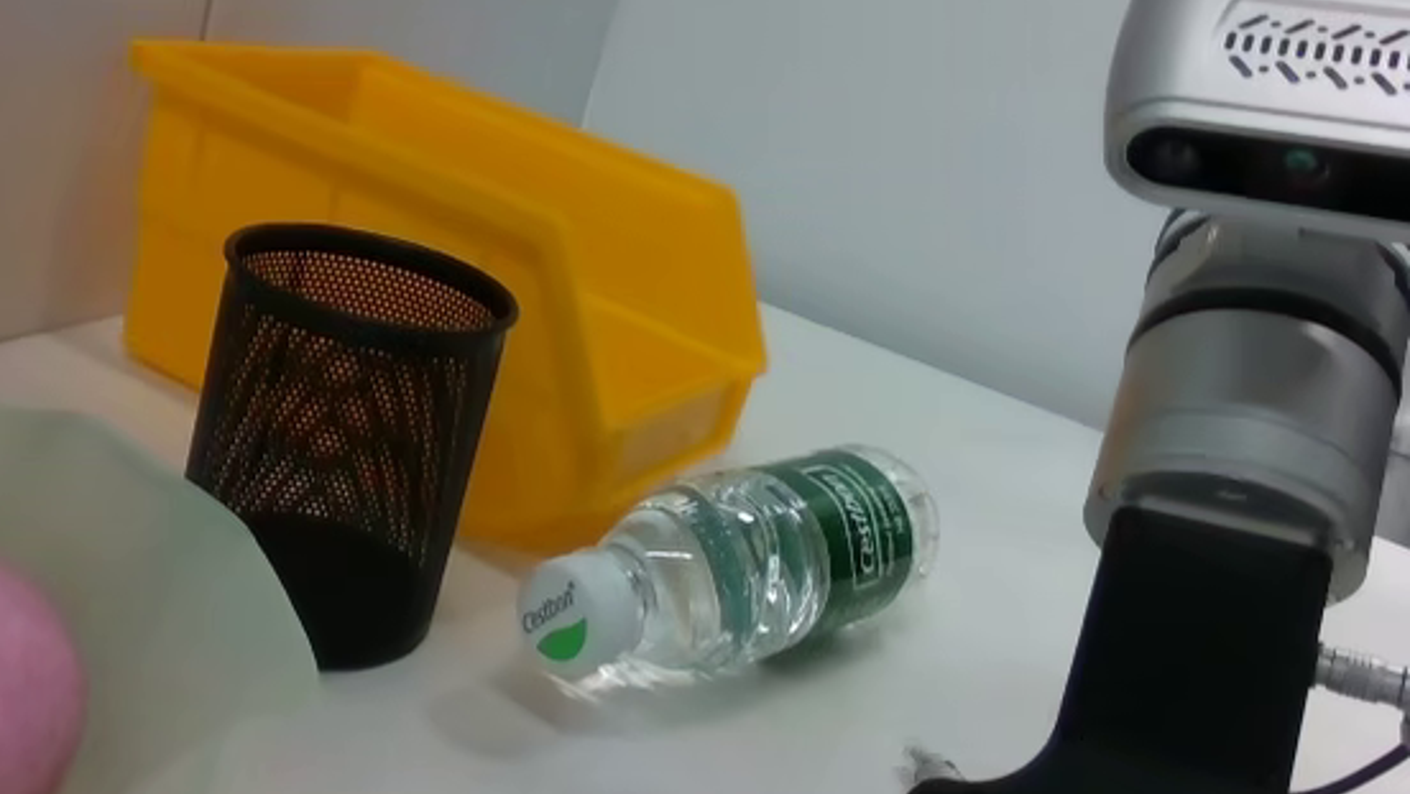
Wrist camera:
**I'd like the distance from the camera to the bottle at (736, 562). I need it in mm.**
465

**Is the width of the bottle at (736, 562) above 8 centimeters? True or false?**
false

